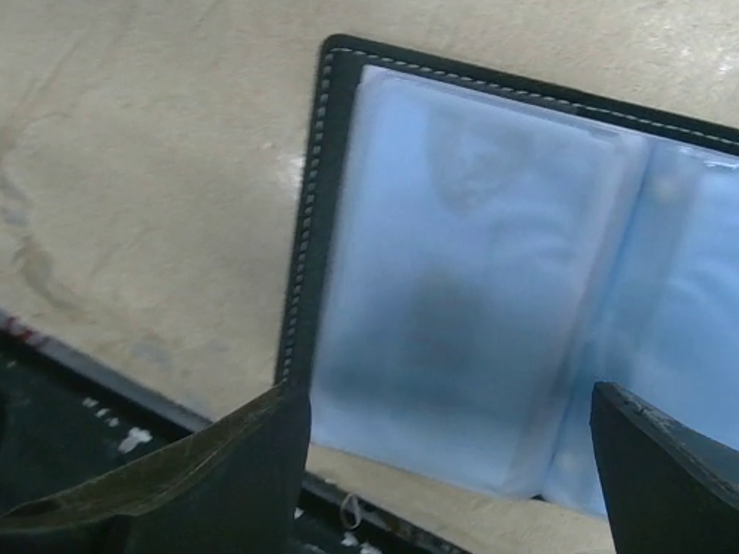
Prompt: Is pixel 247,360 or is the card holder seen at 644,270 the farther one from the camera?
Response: pixel 247,360

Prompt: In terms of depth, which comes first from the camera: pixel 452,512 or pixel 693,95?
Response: pixel 693,95

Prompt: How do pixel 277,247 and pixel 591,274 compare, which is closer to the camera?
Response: pixel 591,274

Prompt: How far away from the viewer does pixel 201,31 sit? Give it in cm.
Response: 15.3 cm

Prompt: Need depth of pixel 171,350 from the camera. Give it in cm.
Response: 18.6 cm

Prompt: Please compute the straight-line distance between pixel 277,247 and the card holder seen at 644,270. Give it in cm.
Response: 9.0 cm

